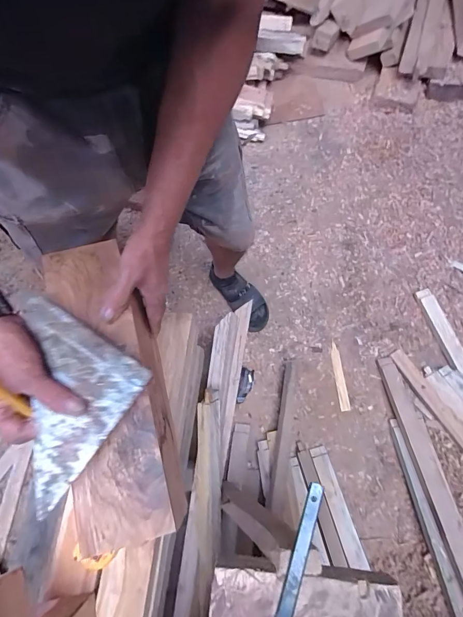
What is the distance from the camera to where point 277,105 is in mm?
1379

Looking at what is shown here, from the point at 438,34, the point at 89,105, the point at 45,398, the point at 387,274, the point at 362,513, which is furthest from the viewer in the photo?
the point at 438,34

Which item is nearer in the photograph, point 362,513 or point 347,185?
point 362,513

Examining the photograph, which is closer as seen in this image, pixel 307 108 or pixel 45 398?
pixel 45 398

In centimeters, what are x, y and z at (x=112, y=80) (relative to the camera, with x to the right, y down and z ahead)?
(-13.1, -25.1, 39.3)

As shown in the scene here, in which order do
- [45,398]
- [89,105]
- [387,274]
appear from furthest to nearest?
[387,274] → [89,105] → [45,398]

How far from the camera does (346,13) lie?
4.179 ft

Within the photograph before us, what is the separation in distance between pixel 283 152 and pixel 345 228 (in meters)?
0.377

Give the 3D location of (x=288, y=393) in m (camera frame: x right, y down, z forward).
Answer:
(0.156, 0.232, 0.974)

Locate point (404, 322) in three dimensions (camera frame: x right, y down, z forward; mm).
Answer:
(542, 43, 1122)

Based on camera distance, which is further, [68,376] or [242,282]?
[242,282]

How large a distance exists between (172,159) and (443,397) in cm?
99.0

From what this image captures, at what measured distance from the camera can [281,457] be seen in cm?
92.8

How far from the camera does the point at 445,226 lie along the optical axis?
3.990 ft

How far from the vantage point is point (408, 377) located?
1045mm

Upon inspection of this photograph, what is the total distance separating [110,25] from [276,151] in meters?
1.052

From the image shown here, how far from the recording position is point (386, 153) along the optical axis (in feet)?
4.328

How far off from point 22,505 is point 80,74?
3.554 feet

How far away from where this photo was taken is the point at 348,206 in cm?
126.0

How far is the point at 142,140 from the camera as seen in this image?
1.573 ft

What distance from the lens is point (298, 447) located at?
1.009m

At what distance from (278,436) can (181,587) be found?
397 millimetres

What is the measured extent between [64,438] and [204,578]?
59.0cm
